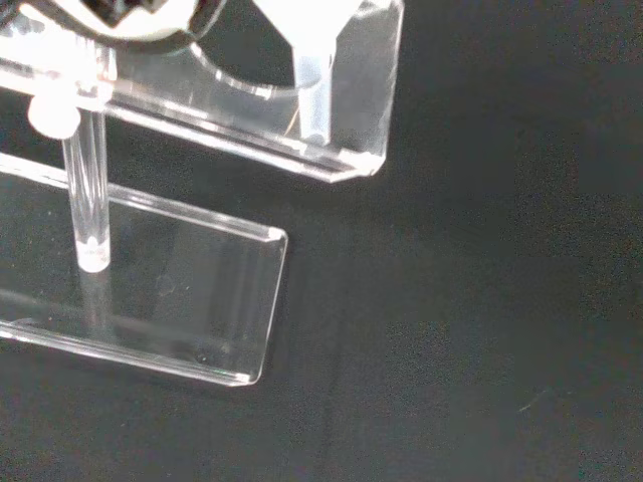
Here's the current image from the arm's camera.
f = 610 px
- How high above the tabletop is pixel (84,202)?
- 7.6 centimeters
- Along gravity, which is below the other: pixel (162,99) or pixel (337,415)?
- pixel (337,415)
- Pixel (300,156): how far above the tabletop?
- 18.6 centimeters
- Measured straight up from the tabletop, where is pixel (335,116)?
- 19.0 centimeters
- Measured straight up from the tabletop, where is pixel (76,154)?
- 11.1 centimeters
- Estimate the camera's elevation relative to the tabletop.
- 32.0 centimeters
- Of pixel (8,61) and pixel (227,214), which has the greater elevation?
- pixel (8,61)
